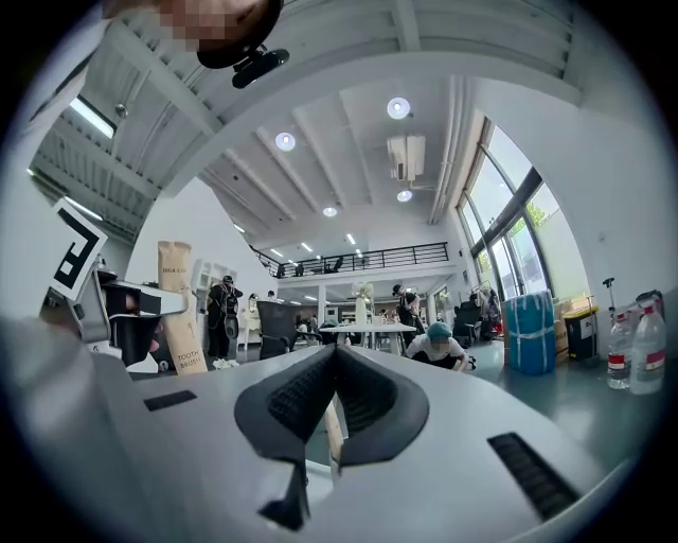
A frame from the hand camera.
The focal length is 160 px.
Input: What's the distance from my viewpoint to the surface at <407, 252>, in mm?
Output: 5855 mm
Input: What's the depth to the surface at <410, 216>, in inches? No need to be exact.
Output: 242 in
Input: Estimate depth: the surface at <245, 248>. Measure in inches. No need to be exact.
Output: 162 in
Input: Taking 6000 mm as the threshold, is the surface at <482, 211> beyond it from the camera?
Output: no
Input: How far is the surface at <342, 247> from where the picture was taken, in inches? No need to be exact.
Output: 305 in
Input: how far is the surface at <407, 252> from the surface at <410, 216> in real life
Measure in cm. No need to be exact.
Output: 161 cm
